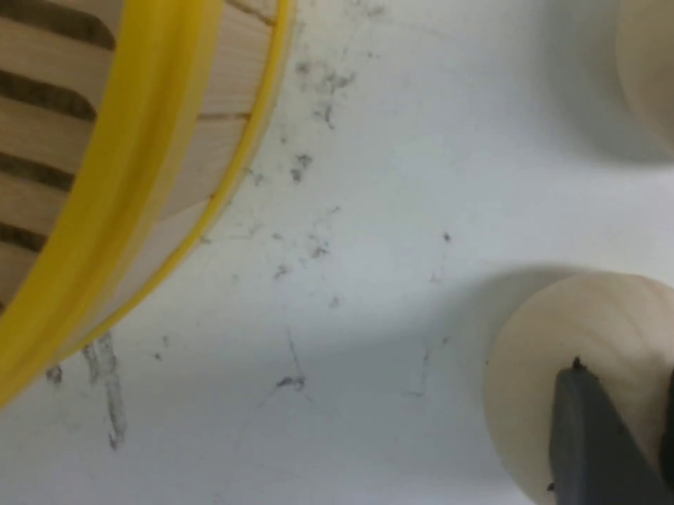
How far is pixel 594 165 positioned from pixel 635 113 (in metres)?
0.016

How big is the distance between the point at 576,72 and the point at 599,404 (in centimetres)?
7.5

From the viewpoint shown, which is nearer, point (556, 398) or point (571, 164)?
point (556, 398)

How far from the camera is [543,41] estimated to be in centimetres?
13.4

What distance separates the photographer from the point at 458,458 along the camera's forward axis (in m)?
0.156

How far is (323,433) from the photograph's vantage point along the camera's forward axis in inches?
6.23

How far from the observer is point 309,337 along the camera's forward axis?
0.503 feet

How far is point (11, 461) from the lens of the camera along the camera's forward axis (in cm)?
16.9

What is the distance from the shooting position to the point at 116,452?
6.49 inches

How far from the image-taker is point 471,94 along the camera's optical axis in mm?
138

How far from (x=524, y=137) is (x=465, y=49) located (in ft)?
0.076

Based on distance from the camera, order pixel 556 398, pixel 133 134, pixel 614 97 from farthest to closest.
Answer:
1. pixel 614 97
2. pixel 556 398
3. pixel 133 134

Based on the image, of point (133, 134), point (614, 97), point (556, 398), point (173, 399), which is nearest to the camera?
point (133, 134)

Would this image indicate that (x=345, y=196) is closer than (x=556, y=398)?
No

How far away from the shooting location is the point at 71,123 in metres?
0.120

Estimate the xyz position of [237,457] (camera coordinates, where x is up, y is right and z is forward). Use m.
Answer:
(-0.052, -0.025, 0.162)

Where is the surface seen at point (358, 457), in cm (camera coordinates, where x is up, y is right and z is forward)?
(-5.1, 0.5, 15.9)

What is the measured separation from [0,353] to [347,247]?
0.076 meters

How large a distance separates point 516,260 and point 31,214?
10.1cm

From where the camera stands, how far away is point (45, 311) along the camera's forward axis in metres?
0.090

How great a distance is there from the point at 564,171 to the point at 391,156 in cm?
3.9

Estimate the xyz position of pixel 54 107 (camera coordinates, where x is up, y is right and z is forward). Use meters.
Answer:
(0.026, -0.051, 0.120)
